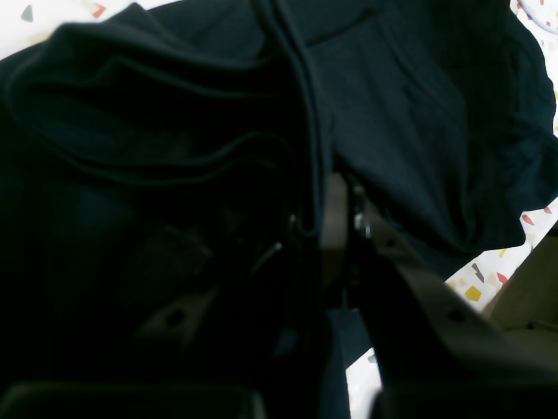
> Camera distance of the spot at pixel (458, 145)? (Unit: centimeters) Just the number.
18.9
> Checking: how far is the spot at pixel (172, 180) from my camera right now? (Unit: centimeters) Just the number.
14.4
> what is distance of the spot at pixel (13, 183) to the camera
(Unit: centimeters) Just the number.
13.3
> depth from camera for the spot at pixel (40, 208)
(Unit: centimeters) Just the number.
13.5
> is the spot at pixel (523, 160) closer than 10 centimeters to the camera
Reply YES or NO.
NO
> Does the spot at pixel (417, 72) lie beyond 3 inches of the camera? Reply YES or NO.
YES
